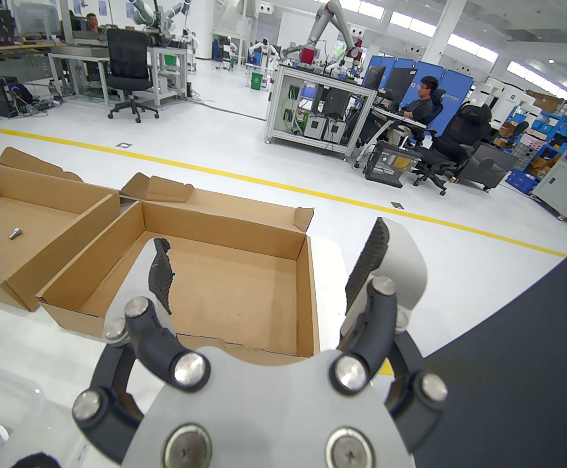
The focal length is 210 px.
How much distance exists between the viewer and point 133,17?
2480 millimetres

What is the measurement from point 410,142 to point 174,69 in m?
3.834

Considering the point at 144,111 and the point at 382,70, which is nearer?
the point at 382,70

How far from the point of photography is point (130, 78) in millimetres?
2513

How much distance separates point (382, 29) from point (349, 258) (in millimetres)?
6769

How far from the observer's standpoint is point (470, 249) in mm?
1807

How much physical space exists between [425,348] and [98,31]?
5.414 m

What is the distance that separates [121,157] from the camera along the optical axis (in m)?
1.912

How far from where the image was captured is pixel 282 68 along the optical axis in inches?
88.79

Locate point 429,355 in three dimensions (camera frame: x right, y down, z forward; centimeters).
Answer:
(61.6, 50.4, 77.8)

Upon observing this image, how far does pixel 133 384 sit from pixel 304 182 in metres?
2.045

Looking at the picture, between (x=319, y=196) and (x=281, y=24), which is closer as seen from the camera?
(x=319, y=196)

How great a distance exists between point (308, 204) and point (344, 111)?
1795 millimetres

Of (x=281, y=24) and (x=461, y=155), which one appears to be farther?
(x=281, y=24)

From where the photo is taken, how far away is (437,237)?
184.5 cm

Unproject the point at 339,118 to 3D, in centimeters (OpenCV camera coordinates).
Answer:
(83.9, -137.4, 264.6)

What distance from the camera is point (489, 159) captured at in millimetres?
2726

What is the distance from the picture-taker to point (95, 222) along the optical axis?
0.355m

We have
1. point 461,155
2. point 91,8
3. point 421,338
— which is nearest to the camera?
point 421,338

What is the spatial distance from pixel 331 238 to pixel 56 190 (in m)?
1.469

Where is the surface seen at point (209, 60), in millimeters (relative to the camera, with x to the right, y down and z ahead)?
(-1805, -4754, 5908)

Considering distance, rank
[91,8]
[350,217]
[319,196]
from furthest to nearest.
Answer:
[91,8] > [319,196] > [350,217]

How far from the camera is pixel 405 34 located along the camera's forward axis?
16.264 ft
